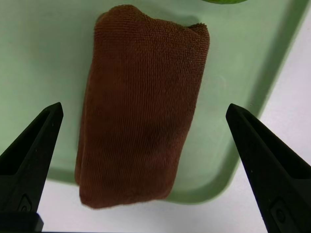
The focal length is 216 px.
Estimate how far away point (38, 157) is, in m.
0.09
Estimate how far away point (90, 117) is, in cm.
13.6
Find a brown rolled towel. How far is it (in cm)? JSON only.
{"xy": [140, 108], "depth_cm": 12.7}
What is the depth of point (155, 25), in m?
0.12
